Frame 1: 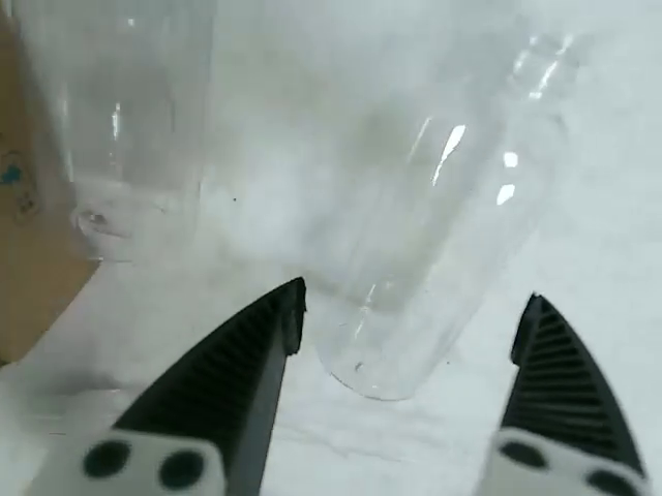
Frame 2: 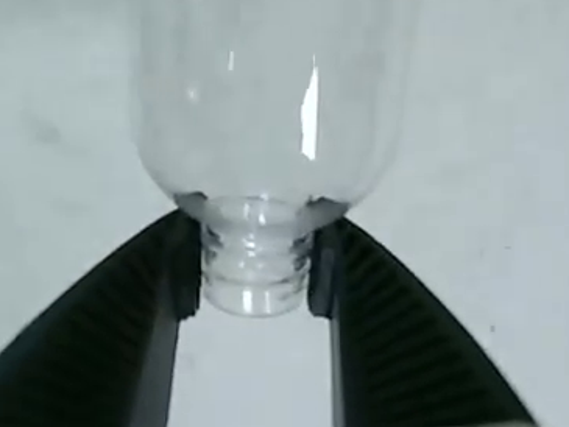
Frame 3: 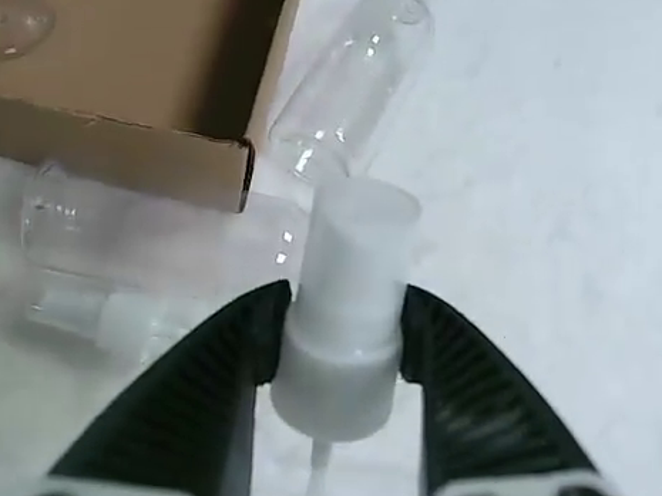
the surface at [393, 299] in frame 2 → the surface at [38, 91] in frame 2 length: 141 mm.
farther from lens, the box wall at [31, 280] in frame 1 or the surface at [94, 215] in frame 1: The surface at [94, 215] in frame 1.
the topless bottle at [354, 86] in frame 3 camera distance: 288 mm.
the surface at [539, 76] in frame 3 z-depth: 314 mm.
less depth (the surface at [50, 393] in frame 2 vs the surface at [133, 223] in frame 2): The surface at [50, 393] in frame 2.
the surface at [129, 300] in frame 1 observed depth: 187 mm.
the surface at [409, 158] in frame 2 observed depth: 205 mm.
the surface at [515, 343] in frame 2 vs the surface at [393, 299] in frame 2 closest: The surface at [393, 299] in frame 2.
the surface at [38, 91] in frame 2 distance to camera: 208 mm.
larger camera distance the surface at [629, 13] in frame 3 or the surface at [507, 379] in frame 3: The surface at [629, 13] in frame 3.
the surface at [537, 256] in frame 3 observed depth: 276 mm.
